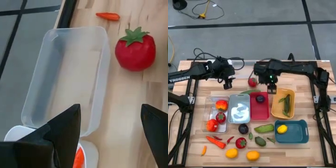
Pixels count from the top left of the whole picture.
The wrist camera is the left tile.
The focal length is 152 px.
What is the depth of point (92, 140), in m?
0.274
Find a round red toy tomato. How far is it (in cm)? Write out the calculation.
Position in the image: (135, 47)
Edges: (135, 29), (135, 71)
Size in pixels = 71 − 29 = 42 px
True size ≈ 6.8 cm
Distance = focal length × true size / size in pixels = 152 × 6.8 / 42 = 24.6 cm
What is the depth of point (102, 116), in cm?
28.0
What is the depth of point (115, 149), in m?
0.257
